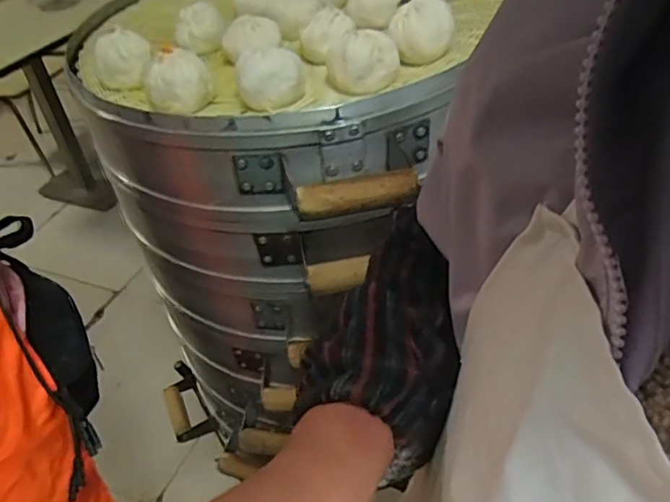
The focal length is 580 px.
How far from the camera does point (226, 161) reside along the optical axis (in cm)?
53.6

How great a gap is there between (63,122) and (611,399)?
2183 mm

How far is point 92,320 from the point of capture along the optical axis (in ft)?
6.15

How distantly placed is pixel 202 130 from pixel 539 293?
38.9 cm

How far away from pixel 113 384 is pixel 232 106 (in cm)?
133.9

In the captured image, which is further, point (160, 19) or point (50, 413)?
point (160, 19)

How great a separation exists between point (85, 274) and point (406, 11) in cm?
166.4

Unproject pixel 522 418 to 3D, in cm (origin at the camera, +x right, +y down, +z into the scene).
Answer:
(6.1, 5.5, 19.0)

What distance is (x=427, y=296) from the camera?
0.33 meters

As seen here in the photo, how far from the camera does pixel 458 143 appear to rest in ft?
0.78

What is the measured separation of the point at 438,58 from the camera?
59.8 centimetres

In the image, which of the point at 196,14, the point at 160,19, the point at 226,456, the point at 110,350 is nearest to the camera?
the point at 196,14

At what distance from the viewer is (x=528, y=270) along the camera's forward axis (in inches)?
8.52

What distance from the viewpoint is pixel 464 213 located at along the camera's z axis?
248mm

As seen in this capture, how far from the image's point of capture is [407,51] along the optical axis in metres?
0.57

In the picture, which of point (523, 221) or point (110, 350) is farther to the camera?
point (110, 350)

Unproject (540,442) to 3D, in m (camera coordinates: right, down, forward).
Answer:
(0.064, 0.059, 0.180)

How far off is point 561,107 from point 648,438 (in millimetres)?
115

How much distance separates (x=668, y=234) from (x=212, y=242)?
50.4 centimetres

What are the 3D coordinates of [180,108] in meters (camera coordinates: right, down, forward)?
(-0.148, -0.136, 0.554)

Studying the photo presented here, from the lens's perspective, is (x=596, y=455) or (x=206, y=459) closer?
(x=596, y=455)

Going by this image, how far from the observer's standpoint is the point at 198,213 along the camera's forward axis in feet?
1.94

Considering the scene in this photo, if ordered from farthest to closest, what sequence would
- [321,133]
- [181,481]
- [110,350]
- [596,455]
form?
1. [110,350]
2. [181,481]
3. [321,133]
4. [596,455]
